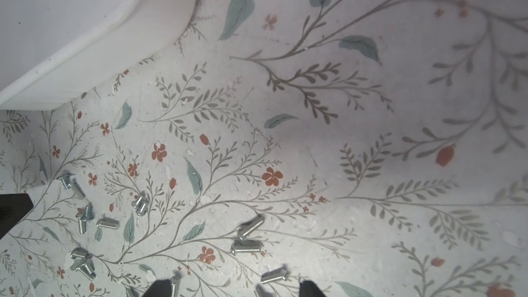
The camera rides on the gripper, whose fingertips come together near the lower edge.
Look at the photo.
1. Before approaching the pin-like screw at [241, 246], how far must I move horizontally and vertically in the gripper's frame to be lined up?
right 0.5 centimeters and down 4.6 centimeters
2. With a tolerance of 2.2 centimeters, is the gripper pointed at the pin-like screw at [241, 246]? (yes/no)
no
